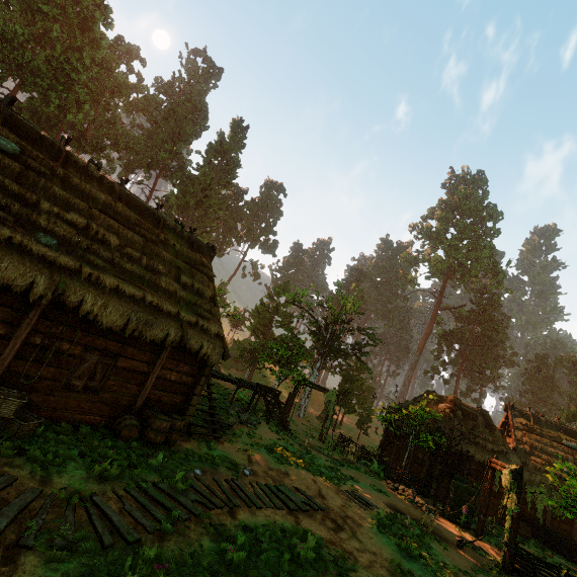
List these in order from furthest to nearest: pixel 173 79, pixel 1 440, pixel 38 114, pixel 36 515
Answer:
pixel 173 79 > pixel 38 114 > pixel 1 440 > pixel 36 515

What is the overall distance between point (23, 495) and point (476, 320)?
6533 centimetres

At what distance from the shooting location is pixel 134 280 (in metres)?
11.0

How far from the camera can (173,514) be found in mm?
7238

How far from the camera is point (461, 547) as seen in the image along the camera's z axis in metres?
12.8

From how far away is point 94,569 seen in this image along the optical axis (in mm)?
5165

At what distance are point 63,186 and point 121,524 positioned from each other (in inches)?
386

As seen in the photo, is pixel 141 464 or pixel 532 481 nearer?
pixel 141 464

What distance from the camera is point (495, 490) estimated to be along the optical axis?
2093 cm

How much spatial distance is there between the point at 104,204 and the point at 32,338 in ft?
17.4

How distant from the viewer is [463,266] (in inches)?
2235

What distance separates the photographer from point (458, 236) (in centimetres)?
5828

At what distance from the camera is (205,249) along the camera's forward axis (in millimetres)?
16311

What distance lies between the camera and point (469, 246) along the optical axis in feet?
196

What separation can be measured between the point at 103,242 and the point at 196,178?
1667 inches

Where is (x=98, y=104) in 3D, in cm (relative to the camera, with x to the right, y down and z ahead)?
(-2173, -2115, 3688)

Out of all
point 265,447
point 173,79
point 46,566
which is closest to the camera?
point 46,566

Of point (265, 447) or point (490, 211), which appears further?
point (490, 211)

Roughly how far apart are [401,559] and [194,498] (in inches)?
255

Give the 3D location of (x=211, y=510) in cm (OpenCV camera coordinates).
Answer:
(-187, 538, 815)

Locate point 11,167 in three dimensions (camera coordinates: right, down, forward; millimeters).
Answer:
(-7737, -3409, 9136)

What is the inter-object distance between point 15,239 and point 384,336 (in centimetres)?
6611

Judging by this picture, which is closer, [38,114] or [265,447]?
[265,447]
